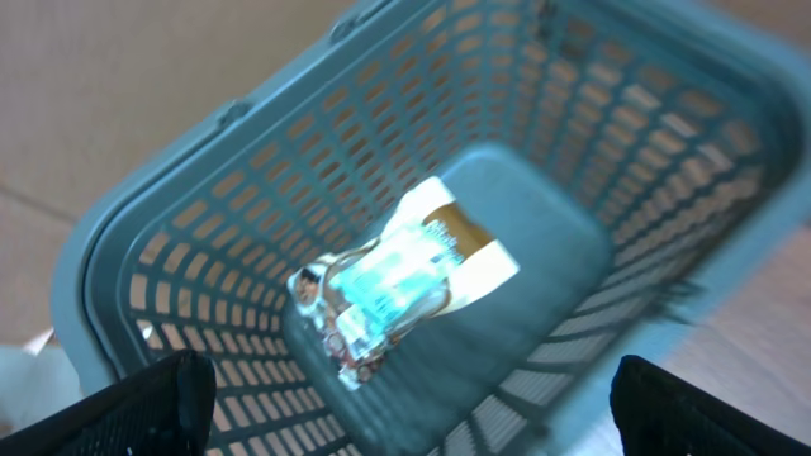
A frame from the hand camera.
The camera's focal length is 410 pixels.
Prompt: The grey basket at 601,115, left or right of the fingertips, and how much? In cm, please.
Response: 17.1 centimetres to the right.

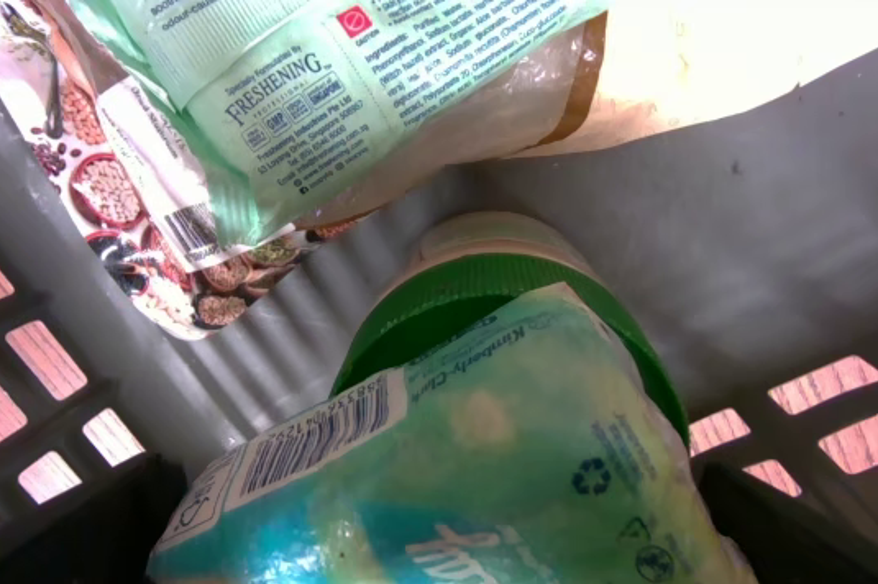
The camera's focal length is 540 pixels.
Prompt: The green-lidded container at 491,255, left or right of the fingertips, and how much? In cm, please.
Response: 1.3 centimetres to the right.

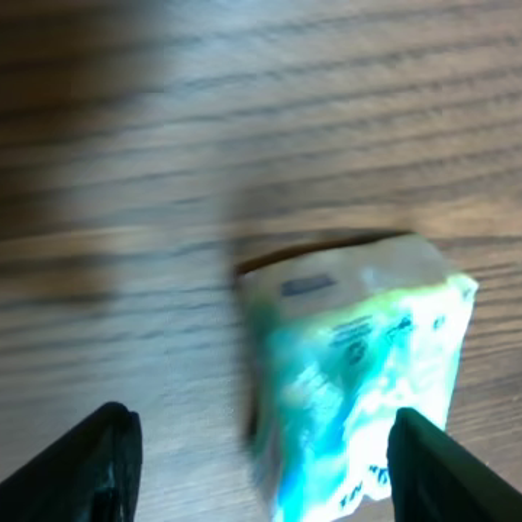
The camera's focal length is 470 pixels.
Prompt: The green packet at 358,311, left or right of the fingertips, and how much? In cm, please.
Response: 2.3 centimetres to the right.

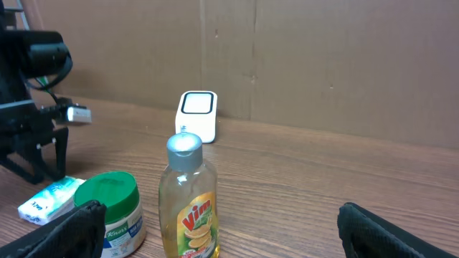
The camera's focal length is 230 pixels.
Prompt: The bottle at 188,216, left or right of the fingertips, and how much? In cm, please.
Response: 3.7 centimetres to the left.

